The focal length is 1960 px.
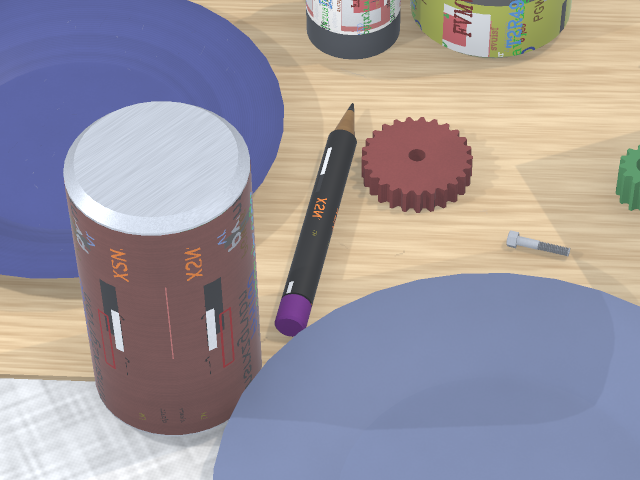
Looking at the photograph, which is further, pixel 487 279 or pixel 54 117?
pixel 54 117

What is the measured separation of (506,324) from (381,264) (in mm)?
66

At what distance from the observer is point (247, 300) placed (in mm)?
725

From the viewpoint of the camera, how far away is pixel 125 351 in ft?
2.37

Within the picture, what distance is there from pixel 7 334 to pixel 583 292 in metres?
0.23

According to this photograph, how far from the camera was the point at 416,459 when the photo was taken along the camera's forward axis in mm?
745

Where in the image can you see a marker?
(317, 228)

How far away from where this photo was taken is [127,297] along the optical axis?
69.8 cm

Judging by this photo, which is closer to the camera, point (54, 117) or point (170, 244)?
point (170, 244)

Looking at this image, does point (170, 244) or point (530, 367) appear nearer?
point (170, 244)

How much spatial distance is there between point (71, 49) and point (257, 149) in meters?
0.12

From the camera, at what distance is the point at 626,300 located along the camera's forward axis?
803 mm

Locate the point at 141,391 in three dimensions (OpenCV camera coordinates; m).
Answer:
(-0.067, 0.057, 0.737)

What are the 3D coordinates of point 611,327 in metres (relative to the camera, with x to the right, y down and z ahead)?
(0.115, 0.035, 0.777)

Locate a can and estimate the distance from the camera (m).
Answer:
[166,264], 0.682 m

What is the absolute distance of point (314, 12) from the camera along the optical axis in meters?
0.90

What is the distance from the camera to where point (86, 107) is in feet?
2.89

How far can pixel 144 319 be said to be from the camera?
0.70 meters

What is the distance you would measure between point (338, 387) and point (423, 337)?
1.65 inches
